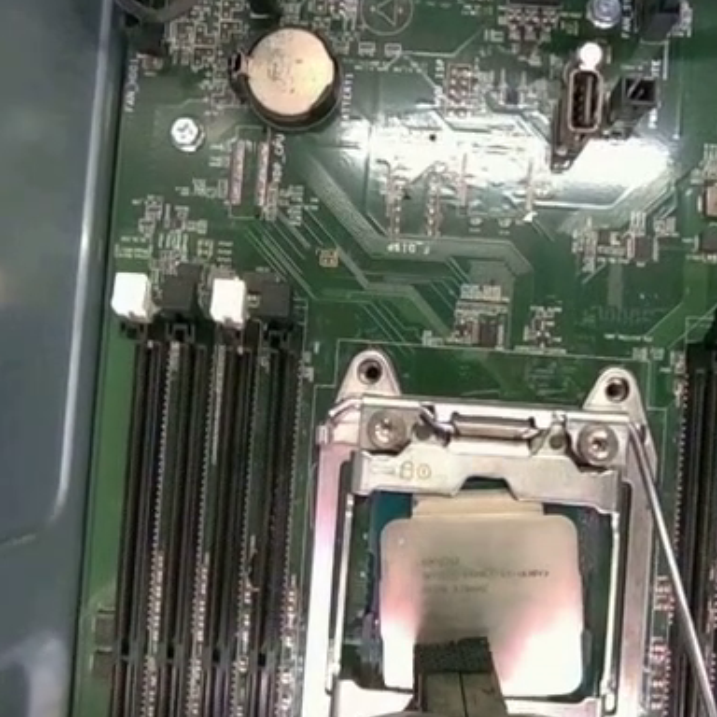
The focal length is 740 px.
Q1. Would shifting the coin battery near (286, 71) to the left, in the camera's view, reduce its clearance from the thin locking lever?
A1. no

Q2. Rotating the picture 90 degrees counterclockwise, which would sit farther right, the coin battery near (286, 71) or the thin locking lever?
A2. the thin locking lever

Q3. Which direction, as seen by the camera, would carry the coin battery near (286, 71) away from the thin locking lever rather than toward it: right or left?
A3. left

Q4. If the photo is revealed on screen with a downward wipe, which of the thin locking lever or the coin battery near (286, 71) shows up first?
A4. the coin battery

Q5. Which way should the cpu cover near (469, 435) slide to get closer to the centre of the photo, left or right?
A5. left

